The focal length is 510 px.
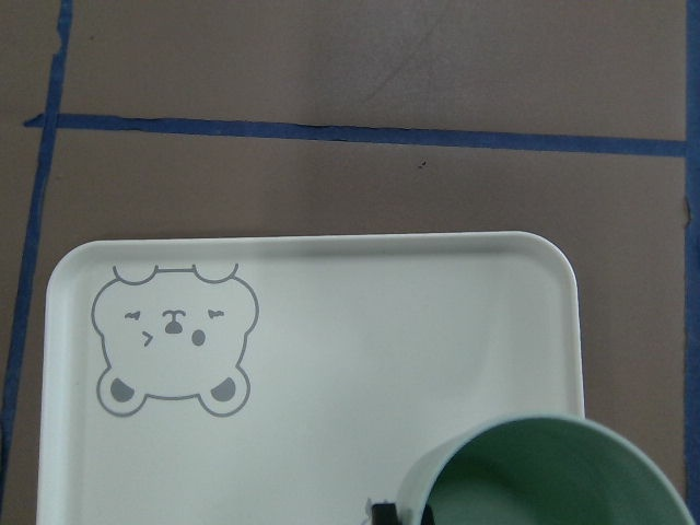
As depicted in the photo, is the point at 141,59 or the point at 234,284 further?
the point at 141,59

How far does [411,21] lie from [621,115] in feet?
0.462

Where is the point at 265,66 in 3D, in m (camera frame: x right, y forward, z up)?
(-0.055, 0.322, 0.124)

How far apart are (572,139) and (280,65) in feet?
0.611

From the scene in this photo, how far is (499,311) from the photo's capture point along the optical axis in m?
0.294

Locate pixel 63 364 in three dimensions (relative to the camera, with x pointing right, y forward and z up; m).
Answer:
(-0.173, 0.304, -0.063)

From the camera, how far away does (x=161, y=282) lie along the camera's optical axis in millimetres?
309

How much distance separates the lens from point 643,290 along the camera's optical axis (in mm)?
292

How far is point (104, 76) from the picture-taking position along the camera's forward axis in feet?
1.078

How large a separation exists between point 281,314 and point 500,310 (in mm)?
129

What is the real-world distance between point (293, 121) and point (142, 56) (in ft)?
0.361

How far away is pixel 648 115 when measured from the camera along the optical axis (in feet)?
0.995

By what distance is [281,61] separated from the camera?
322 mm

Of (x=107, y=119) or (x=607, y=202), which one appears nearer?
(x=607, y=202)

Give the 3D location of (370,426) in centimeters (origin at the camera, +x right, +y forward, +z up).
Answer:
(1.1, 29.2, -9.6)

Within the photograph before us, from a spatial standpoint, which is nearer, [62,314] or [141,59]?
[62,314]

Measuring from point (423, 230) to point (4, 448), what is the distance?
0.287 meters

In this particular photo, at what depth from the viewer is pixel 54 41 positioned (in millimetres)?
334

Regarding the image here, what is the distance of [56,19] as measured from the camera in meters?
0.335

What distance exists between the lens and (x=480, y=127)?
1.014 feet

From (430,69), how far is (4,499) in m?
0.369
